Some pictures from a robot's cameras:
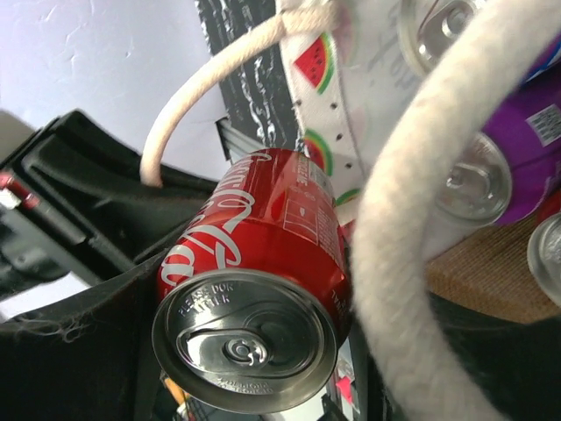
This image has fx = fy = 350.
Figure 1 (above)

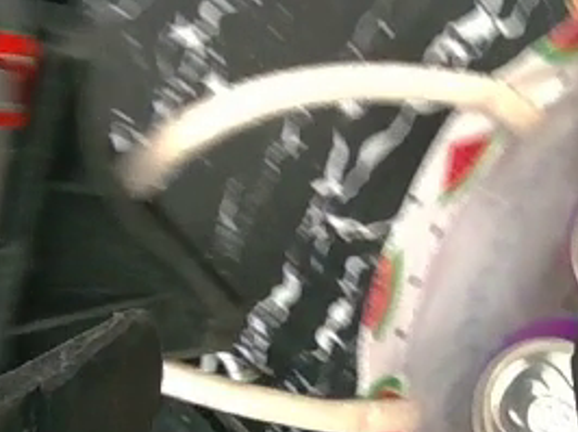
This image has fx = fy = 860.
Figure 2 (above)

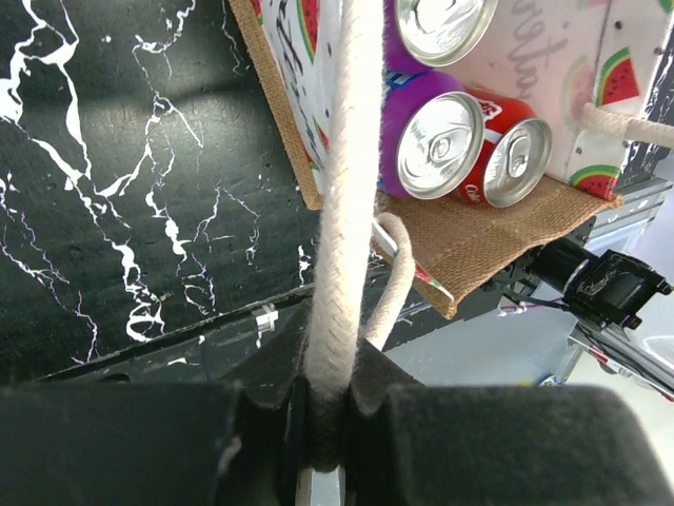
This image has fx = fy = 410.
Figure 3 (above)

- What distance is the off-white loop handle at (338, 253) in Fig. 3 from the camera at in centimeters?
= 7.5
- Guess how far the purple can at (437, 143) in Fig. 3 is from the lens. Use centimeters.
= 20.0
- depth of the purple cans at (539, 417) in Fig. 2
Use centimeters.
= 27.3
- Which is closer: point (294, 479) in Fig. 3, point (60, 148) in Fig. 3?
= point (294, 479) in Fig. 3
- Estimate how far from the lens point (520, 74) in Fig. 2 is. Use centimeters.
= 24.9
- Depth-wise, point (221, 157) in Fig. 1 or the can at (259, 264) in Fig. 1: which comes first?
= can at (259, 264) in Fig. 1
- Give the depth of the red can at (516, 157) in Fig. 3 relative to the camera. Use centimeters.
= 23.6
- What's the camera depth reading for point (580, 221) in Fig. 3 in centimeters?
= 23.1
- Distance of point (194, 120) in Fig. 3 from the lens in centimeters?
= 25.1
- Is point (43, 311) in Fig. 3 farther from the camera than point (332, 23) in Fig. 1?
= yes
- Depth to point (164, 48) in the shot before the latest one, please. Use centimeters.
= 50.2
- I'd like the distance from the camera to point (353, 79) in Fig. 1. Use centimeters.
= 18.0
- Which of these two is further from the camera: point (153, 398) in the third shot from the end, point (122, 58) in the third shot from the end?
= point (122, 58) in the third shot from the end
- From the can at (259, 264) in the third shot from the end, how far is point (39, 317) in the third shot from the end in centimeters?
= 5.0
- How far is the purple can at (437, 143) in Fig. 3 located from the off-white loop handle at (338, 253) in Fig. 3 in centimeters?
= 14.5
